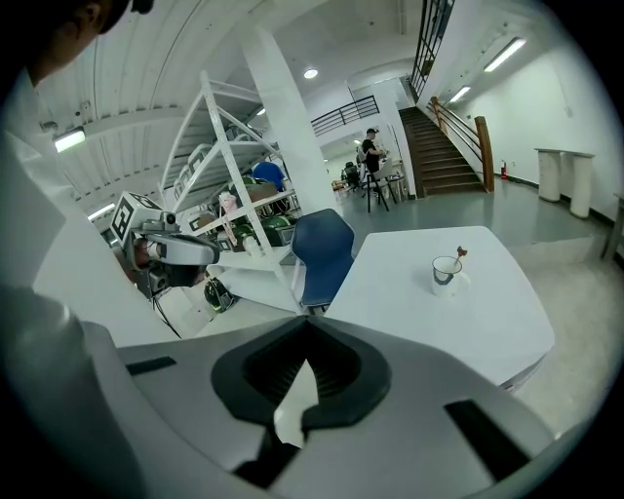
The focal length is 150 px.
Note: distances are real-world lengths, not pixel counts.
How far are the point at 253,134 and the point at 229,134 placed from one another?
191 mm

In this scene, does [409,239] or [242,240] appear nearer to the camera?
[409,239]

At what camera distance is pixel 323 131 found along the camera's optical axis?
17.488 ft

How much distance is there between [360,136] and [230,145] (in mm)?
6110

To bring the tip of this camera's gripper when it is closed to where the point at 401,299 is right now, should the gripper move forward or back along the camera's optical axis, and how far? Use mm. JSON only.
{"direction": "forward", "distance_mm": 272}

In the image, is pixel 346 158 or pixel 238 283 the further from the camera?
pixel 346 158

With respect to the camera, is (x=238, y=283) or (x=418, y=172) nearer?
(x=238, y=283)

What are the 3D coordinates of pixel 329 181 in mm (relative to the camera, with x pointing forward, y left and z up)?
(1200, -150, 564)

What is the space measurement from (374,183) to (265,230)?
80.18 inches

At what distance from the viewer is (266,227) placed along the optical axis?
1227 millimetres

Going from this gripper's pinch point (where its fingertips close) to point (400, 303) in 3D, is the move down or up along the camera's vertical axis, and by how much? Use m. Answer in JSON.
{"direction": "down", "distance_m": 0.107}

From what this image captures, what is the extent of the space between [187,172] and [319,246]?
4.852 feet

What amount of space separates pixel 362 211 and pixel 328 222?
1.867 m

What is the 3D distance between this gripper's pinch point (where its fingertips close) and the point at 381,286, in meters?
0.428

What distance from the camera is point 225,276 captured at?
2.165 m

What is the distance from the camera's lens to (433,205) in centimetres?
185.7

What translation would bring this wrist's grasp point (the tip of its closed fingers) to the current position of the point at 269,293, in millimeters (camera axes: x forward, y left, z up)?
(1342, 425, -425)

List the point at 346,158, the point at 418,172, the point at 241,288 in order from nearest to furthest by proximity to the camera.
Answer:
1. the point at 241,288
2. the point at 418,172
3. the point at 346,158

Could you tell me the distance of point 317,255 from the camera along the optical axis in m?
1.090

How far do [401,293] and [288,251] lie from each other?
89.3 cm

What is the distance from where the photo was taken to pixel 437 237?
0.551 meters

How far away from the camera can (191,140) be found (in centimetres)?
95.8

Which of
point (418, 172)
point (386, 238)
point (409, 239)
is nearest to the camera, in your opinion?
point (409, 239)

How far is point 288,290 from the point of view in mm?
1054

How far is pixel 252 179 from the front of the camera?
1.158 m

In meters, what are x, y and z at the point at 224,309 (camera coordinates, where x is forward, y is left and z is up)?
(1.676, 1.129, -0.808)

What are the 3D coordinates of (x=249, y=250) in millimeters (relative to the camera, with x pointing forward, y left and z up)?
(1165, 516, -30)
